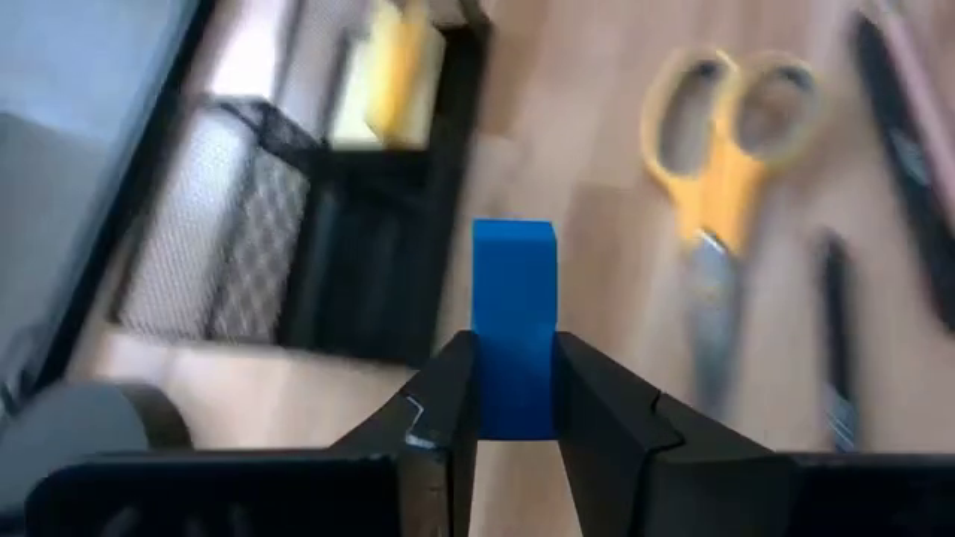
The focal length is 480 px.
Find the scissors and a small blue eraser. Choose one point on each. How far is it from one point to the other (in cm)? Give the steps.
Scissors: at (714, 185), depth ≈ 21.4 cm
Small blue eraser: at (515, 245), depth ≈ 10.1 cm
Difference across the image ≈ 10.2 cm
Depth difference = 21.4 - 10.1 = 11.3 cm
Straight-line distance = sqrt(difference across the image^2 + depth difference^2) = sqrt(10.2^2 + 11.3^2) = 15.2 cm
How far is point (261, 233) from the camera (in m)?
0.31
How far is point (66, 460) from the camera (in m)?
0.29
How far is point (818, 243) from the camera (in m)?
0.20
